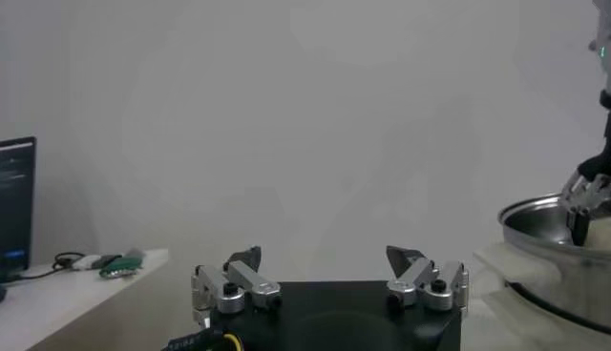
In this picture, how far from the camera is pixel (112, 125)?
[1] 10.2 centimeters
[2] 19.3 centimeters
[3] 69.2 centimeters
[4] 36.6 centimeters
3
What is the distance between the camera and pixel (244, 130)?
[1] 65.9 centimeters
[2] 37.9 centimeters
1
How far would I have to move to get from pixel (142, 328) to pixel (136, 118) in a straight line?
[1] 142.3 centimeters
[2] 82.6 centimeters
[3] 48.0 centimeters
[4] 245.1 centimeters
3
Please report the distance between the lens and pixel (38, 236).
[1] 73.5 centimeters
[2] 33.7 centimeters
1
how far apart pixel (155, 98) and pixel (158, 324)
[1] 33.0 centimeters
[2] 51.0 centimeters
2
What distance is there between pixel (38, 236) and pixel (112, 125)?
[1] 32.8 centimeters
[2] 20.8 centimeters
1
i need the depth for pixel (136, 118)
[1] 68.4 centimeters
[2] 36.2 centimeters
1
